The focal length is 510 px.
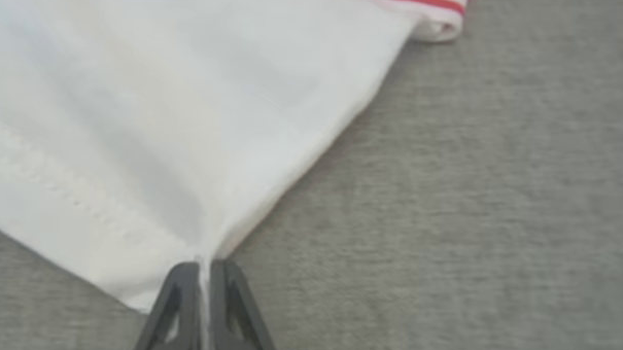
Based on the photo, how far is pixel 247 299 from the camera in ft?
0.276

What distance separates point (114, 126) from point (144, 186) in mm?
15

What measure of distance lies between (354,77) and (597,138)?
0.055m

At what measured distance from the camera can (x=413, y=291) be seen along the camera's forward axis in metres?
0.097

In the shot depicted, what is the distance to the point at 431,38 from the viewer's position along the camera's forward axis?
0.147m

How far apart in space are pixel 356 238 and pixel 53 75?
0.075 m

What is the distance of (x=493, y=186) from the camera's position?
11.4cm

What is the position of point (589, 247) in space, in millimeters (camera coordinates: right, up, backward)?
(53, -15, -105)

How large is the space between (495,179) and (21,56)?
107mm

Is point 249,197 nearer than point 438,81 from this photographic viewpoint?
Yes

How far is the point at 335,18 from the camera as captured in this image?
13.6cm

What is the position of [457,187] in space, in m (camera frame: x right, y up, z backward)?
(0.030, -0.003, -0.113)

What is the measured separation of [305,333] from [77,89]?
72 mm

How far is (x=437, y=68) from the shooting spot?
14.0 cm

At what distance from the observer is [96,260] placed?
97 millimetres

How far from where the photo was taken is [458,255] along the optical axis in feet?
0.336

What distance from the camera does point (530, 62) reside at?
0.142m

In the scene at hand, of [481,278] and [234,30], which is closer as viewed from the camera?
[481,278]

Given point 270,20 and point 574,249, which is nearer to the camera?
point 574,249

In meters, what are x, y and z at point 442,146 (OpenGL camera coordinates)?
(0.029, 0.006, -0.121)
